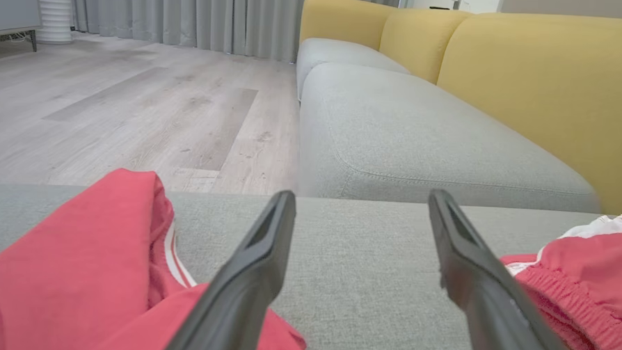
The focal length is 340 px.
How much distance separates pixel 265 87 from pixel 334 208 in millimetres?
2088

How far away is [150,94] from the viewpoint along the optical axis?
6.122ft

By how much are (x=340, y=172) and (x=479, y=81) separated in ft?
2.913

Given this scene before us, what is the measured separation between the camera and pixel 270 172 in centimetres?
121.5

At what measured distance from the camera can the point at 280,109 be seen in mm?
1909

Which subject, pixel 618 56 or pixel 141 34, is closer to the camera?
pixel 618 56

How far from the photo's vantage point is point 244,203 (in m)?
0.346

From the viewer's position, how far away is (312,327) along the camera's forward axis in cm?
20.5

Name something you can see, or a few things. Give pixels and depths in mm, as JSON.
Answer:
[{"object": "yellow sofa backrest", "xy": [610, 103], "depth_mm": 629}, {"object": "crumpled garment", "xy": [54, 284], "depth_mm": 167}]

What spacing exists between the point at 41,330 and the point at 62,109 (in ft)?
5.492

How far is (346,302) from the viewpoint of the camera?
225 millimetres

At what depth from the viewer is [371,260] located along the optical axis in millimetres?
267

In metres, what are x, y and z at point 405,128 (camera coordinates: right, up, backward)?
(0.193, 0.095, -0.672)

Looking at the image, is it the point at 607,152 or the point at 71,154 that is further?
the point at 71,154

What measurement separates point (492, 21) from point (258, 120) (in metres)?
1.103

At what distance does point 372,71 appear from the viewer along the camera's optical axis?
4.241ft

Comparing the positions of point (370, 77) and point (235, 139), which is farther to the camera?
point (235, 139)

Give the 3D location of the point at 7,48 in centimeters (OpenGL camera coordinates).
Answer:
(-195.2, 81.8, -237.2)
